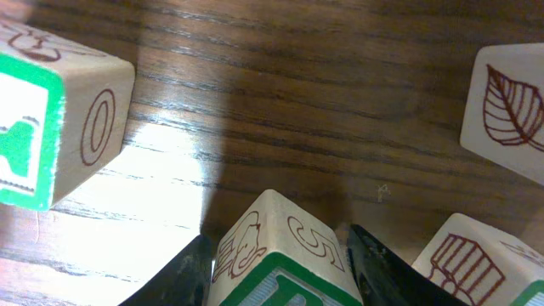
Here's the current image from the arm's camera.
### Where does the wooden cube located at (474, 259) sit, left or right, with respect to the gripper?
Hmm, right.

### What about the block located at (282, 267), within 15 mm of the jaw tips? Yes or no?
no

